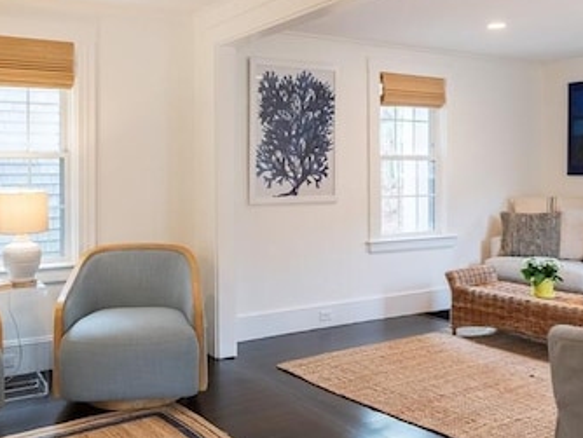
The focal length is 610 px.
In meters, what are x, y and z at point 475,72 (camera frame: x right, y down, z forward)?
(1.75, -1.42, 5.98)

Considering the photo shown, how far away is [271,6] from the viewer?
352cm

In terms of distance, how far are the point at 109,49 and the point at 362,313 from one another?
2993 mm

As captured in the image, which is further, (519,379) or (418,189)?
(418,189)

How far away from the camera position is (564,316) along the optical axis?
4373 mm

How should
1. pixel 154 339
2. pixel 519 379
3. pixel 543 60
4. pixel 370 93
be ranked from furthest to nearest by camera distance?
pixel 543 60 → pixel 370 93 → pixel 519 379 → pixel 154 339

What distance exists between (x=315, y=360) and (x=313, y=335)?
0.64 metres

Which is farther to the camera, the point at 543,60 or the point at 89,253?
the point at 543,60

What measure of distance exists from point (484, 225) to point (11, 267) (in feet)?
14.6

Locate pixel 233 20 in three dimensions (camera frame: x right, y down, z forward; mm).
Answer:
(-384, -1296, 3871)

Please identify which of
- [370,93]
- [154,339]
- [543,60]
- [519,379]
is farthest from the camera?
[543,60]

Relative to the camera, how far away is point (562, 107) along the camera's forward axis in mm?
6294

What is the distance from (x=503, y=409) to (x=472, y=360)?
0.84m

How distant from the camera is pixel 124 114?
4120 mm

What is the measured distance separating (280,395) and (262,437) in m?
0.56

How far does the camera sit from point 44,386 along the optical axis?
3.63 metres

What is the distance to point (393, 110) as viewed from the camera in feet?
18.4

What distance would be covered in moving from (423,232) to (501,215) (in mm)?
891

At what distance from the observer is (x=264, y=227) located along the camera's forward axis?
4.77m

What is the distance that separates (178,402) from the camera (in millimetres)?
3431

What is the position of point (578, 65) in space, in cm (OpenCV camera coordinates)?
(276, -150, 611)

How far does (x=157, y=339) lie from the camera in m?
3.23

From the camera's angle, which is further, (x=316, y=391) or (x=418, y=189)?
(x=418, y=189)
